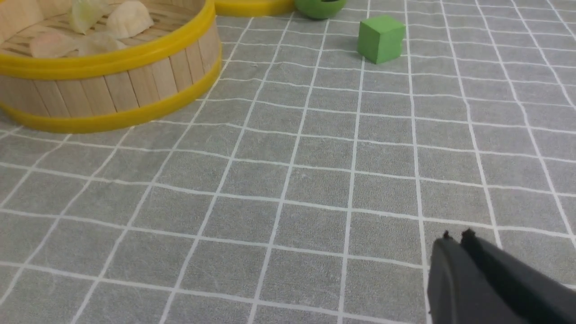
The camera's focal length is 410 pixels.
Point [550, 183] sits three hundred four millimetres from the camera.
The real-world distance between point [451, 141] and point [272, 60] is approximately two hundred eight millimetres.
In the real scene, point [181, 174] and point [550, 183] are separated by two hundred seventy-six millimetres, point to point.
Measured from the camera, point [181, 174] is three hundred twelve millimetres away.
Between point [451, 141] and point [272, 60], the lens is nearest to point [451, 141].
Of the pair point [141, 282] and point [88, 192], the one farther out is point [88, 192].
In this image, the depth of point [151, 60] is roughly three hundred thirty-five millimetres.
